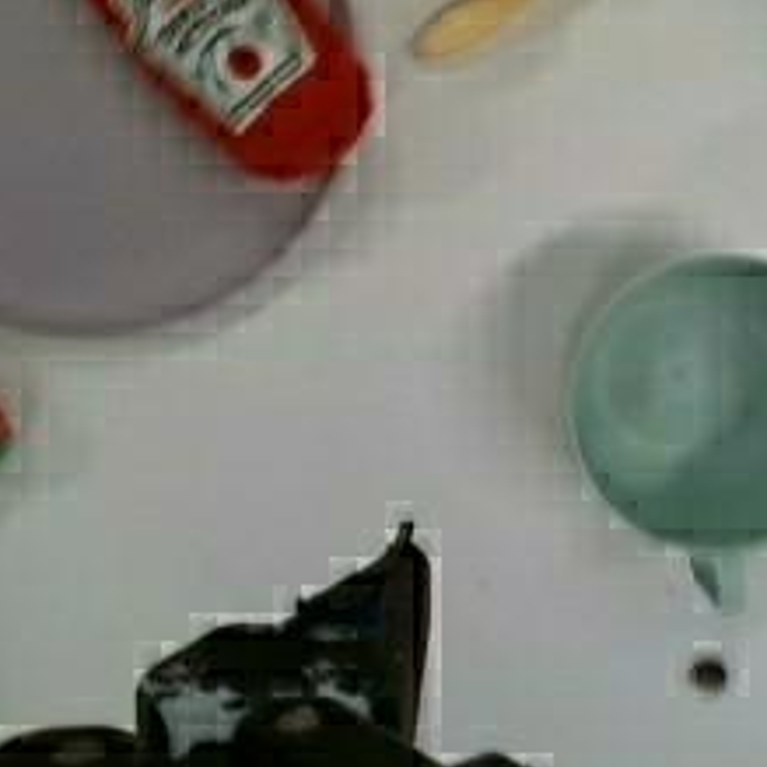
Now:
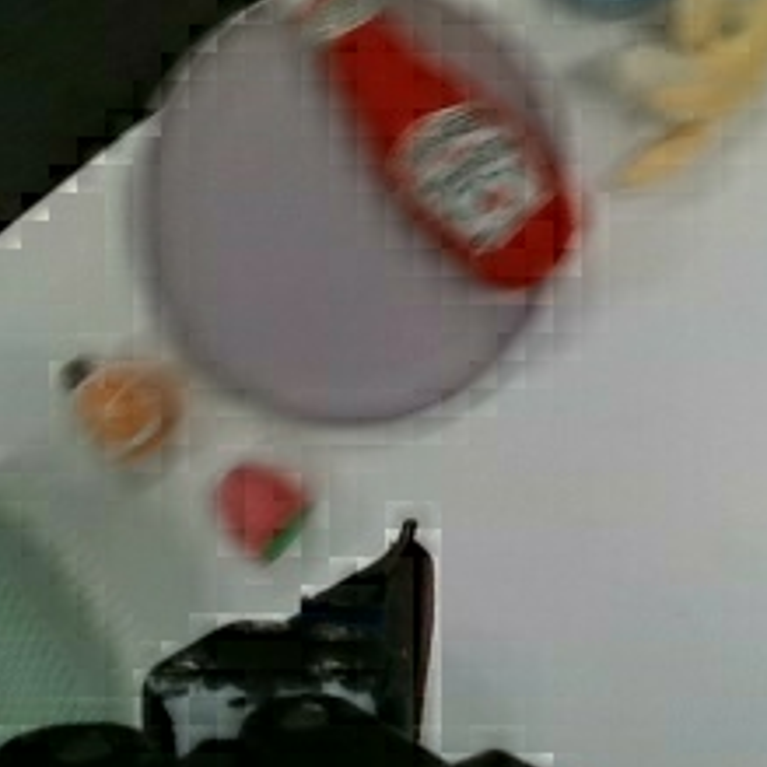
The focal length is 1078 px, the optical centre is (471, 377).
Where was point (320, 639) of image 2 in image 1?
on the gripper
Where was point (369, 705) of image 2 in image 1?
on the gripper
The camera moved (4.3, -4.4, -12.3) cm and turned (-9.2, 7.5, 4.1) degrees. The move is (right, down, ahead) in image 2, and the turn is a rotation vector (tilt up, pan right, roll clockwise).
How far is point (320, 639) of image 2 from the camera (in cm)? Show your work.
Match in image 1: it moves with the camera, so can't triangulate
Depth by eye ≈ 12.4 cm
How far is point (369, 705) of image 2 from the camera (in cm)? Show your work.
Match in image 1: it moves with the camera, so can't triangulate
Depth by eye ≈ 11.0 cm
